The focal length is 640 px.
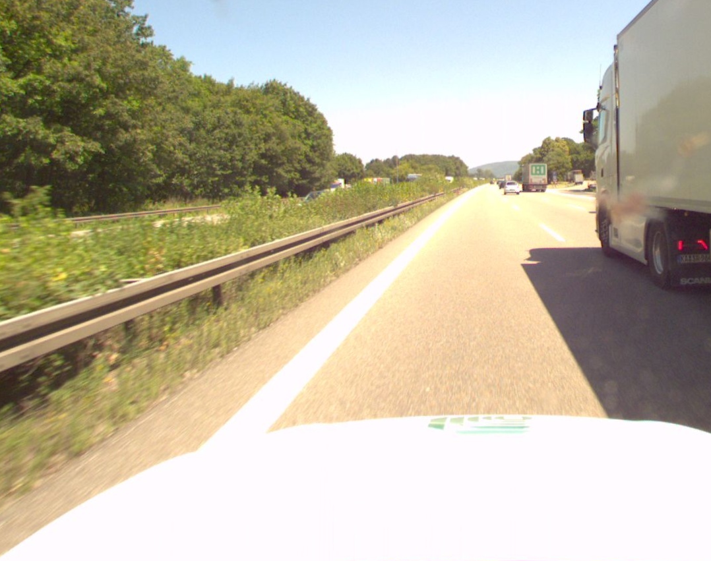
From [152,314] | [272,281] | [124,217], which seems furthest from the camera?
[272,281]

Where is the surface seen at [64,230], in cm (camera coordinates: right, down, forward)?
(-246, -48, 614)

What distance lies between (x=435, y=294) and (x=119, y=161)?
47207 millimetres

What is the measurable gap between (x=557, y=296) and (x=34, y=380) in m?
5.76

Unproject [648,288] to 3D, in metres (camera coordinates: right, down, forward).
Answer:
(4.07, 0.15, 8.43)

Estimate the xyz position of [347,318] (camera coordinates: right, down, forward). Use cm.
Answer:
(-3, 40, 745)

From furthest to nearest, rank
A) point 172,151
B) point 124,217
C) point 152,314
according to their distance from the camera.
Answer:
point 172,151
point 124,217
point 152,314

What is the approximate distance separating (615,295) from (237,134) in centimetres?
6457

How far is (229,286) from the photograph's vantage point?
30.4 ft

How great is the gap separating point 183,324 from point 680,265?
5.89 meters

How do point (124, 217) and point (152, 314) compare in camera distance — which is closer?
point (152, 314)

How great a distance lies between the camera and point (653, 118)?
8.11 meters

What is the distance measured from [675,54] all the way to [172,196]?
2840 inches

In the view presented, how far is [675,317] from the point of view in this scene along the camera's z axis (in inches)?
260

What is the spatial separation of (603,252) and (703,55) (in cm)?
710

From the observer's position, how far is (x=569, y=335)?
6112mm

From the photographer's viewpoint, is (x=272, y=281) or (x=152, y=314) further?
(x=272, y=281)

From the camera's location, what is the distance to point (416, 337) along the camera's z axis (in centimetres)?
641

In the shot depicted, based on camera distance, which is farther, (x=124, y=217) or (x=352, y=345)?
(x=124, y=217)

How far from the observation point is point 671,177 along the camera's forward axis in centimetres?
743

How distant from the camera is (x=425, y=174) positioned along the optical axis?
53.7m

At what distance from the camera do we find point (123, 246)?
754 cm

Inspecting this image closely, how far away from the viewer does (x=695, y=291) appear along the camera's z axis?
709 cm
